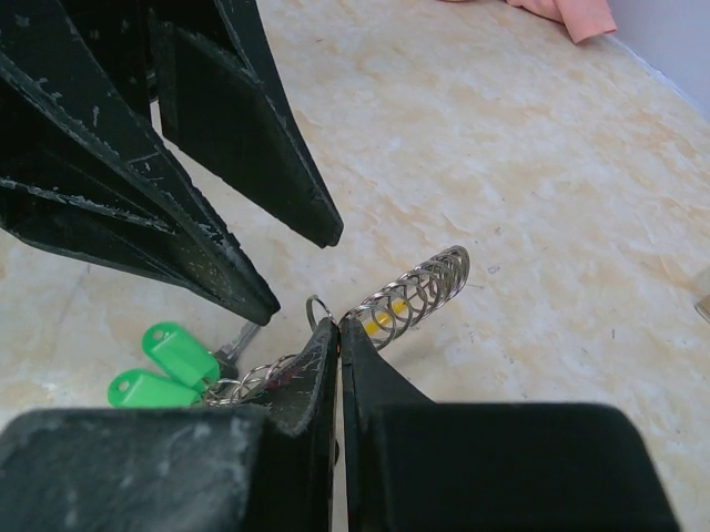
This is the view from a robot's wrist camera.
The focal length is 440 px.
Q: how far away is the point at (535, 99) from the point at (302, 37)
Use centimeters. Format: JSON
A: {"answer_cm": 24.5}
Q: how far away is the point at (385, 237) from the point at (28, 382)
Use centimeters. Format: JSON
A: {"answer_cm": 21.8}
Q: how far away is the point at (343, 164) from the point at (536, 228)
Use centimeters. Format: JSON
A: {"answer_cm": 15.8}
Q: distance camera the point at (536, 228)
Use centimeters. Format: JSON
A: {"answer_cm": 33.8}
Q: Given the point at (224, 178) and the point at (302, 37), return the one farther from the camera. Format: JSON
A: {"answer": "point at (302, 37)"}
